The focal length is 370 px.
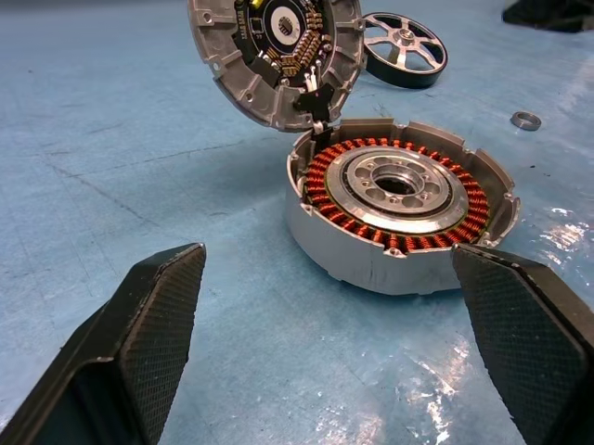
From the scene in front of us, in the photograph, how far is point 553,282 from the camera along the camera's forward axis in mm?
70

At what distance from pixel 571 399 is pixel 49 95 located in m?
0.314

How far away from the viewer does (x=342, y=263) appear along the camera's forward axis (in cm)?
13.4

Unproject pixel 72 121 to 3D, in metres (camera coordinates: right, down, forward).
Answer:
(-0.140, -0.066, 0.229)

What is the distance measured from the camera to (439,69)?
1.001 feet

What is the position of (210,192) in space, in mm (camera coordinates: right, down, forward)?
(-43, -17, 187)

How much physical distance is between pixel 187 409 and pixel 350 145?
133 mm

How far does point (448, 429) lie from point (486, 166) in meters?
0.113

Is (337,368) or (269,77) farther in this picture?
(269,77)

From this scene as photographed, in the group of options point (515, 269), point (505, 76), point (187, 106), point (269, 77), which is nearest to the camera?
point (515, 269)

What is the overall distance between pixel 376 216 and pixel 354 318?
1.57 inches

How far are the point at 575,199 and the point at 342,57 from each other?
0.152 meters

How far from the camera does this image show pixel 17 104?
0.788 feet

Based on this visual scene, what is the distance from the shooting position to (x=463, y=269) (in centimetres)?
10.0

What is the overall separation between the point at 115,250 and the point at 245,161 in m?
0.086

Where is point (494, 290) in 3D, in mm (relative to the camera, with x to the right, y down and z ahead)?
(45, 15, 82)

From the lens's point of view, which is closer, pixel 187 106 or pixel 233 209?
pixel 233 209

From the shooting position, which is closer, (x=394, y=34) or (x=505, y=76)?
(x=394, y=34)

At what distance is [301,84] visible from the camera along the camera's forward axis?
174 millimetres

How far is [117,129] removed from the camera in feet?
0.740

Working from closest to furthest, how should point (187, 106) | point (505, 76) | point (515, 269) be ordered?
1. point (515, 269)
2. point (187, 106)
3. point (505, 76)

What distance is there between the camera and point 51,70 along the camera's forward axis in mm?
280

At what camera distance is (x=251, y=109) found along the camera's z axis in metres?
0.155
